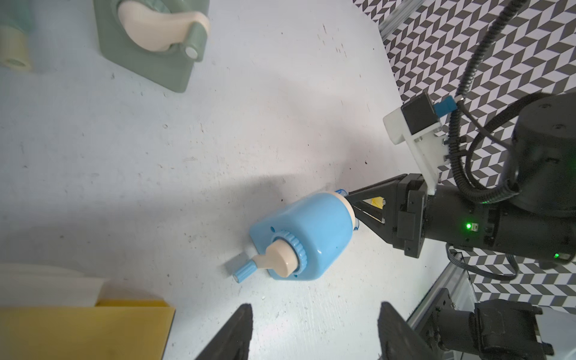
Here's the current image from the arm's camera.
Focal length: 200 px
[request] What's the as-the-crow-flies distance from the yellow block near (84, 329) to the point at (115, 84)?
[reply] Around 16.9 centimetres.
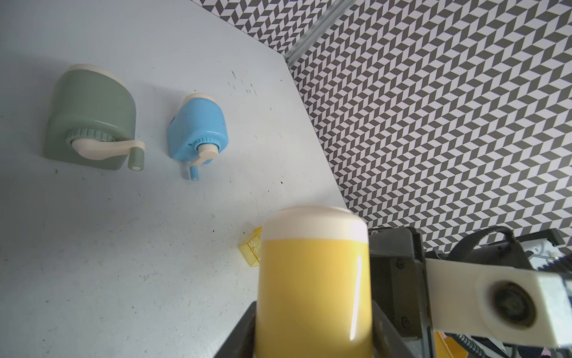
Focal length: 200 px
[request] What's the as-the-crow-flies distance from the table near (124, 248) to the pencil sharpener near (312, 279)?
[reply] Around 27.1 centimetres.
